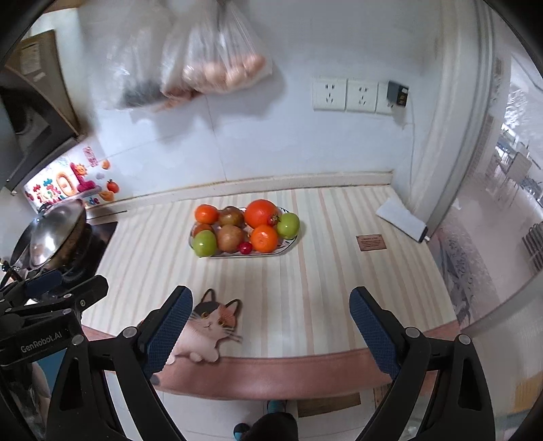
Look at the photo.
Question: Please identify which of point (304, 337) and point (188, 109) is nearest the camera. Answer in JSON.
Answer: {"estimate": "point (304, 337)"}

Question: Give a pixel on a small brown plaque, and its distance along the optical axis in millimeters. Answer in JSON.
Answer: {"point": [371, 243], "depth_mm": 489}

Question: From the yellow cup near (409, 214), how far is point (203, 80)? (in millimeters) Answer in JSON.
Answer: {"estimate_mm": null}

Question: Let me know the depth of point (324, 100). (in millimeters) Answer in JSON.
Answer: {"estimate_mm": 447}

